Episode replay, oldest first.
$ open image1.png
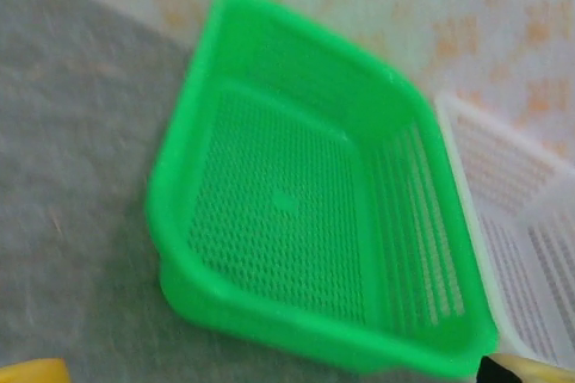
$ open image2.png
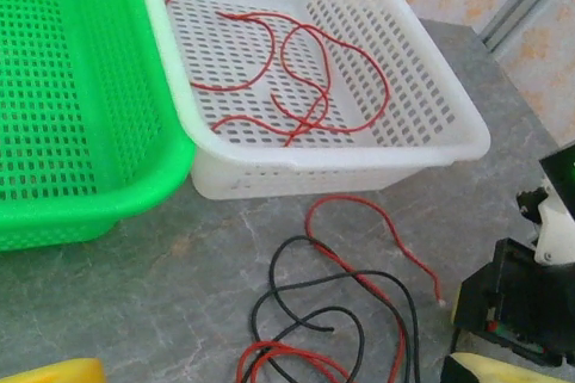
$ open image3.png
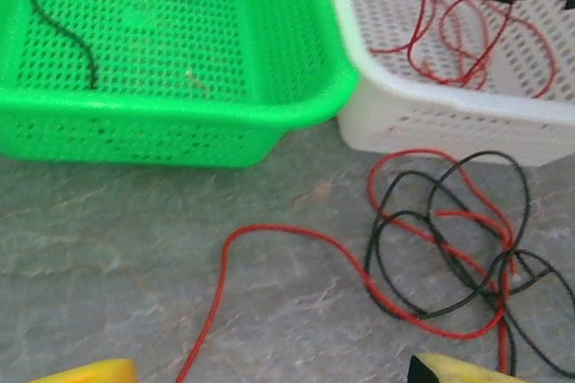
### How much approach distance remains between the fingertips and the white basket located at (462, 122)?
9.7 in

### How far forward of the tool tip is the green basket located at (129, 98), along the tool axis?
6.2 in

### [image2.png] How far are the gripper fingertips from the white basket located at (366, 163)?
9.3 in

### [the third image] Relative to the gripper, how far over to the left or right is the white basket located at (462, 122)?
Right: 5.1 in

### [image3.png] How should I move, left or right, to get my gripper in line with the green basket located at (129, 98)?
Left

